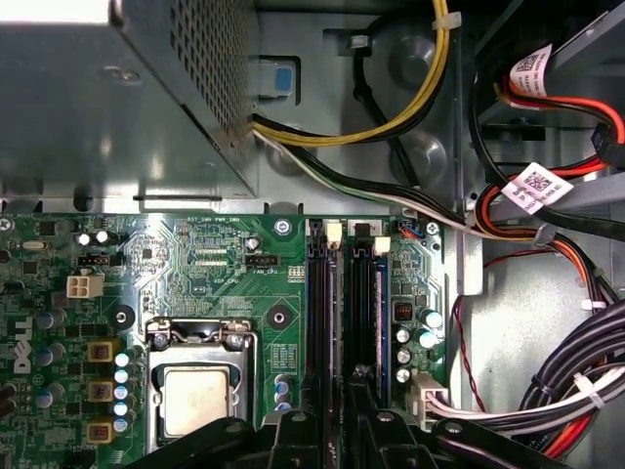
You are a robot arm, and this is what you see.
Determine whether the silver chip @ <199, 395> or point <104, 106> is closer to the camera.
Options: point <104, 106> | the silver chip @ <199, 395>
point <104, 106>

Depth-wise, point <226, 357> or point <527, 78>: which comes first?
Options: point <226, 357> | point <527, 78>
point <527, 78>

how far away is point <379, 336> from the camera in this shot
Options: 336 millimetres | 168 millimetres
168 millimetres

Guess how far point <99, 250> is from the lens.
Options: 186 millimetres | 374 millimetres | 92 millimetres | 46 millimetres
186 millimetres

